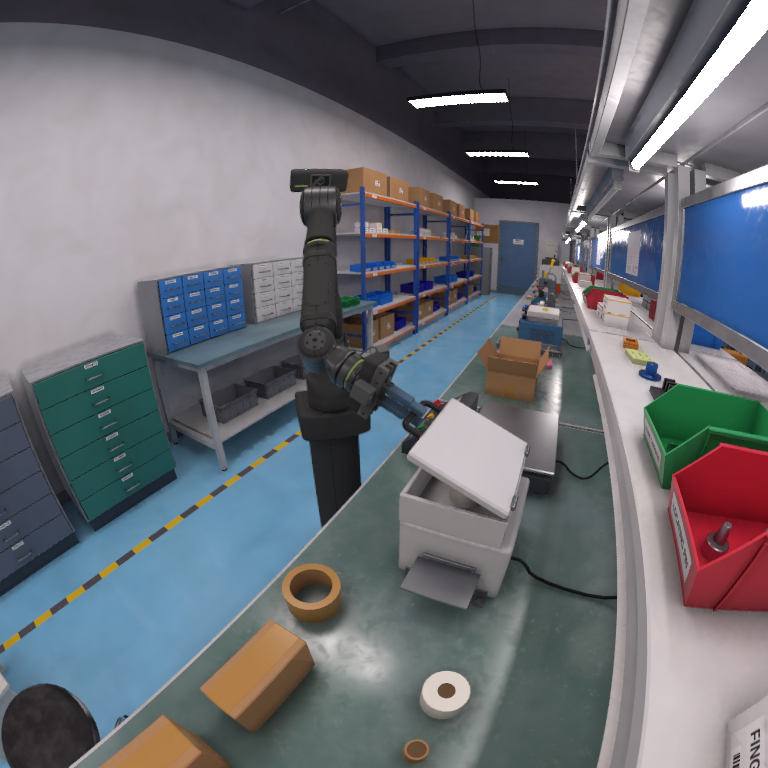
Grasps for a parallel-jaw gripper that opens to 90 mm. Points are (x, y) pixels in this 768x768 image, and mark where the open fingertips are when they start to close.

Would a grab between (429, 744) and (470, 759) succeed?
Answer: No

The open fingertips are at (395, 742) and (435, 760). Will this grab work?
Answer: Yes

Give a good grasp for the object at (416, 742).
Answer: [[396, 746], [433, 758]]

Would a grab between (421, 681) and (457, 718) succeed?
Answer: Yes

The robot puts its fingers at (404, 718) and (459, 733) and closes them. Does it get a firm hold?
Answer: No

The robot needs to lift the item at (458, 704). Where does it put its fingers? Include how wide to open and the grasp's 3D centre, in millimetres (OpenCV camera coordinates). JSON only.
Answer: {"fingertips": [[415, 687], [472, 705]], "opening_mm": 89, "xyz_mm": [86, 451, 369]}

